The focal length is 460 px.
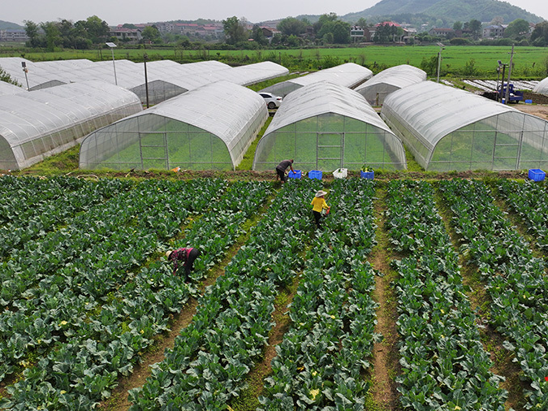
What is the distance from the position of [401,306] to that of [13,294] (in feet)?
29.2

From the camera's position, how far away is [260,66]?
207ft

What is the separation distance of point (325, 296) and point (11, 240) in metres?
9.47

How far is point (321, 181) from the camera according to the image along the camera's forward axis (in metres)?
18.6

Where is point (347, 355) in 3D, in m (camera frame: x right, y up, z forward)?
(1.36, -2.75, 8.36)

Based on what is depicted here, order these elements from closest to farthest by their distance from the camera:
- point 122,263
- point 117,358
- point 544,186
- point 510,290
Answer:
point 117,358, point 510,290, point 122,263, point 544,186

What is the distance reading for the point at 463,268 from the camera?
1244cm

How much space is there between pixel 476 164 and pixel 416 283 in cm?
1211

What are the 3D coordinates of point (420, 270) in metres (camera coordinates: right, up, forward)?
(3.86, -1.69, 11.85)

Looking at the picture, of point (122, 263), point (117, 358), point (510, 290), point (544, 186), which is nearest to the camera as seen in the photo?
point (117, 358)

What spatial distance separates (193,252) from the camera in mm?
11497

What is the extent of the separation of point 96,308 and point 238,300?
3409 mm

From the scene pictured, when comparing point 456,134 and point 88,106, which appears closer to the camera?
point 456,134

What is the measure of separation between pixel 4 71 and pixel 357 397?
165 feet

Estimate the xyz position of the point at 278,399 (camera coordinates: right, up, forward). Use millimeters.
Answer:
(73, -3222, 7645)

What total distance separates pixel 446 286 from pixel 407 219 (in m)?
4.39

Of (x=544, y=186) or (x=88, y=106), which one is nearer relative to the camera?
(x=544, y=186)

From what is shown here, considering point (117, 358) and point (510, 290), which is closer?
point (117, 358)

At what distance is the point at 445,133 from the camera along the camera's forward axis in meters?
20.3

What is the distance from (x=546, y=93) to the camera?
162 feet

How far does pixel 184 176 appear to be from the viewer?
20883 millimetres

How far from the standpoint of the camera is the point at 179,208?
1629 cm

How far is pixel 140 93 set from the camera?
42.6 m
